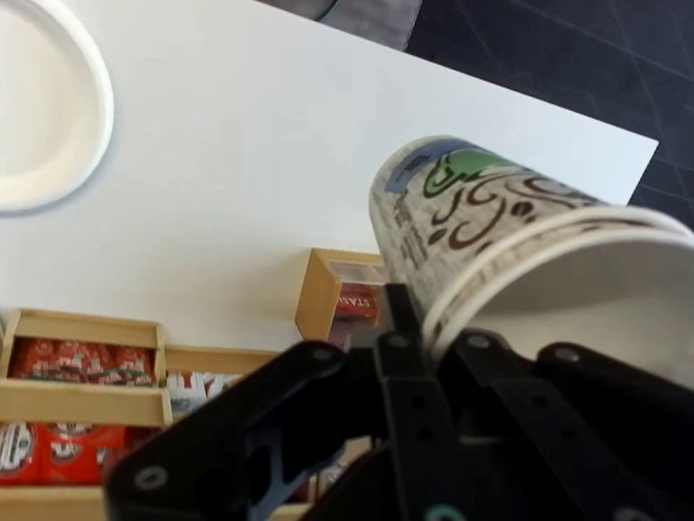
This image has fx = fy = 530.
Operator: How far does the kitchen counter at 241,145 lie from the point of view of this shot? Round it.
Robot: Estimated at 23 in.
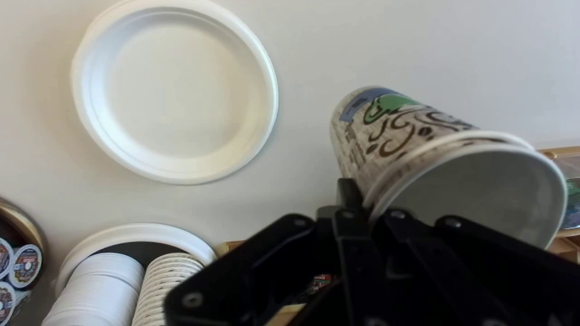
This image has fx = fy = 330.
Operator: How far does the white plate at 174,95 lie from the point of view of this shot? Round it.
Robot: Estimated at 15 in.
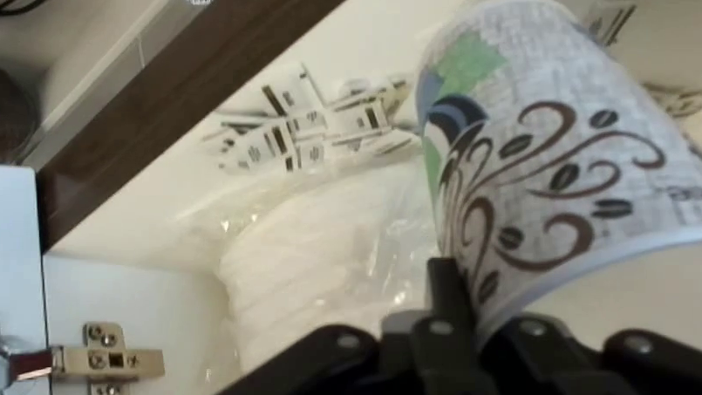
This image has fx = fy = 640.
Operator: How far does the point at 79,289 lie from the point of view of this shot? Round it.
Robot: Estimated at 15 in.
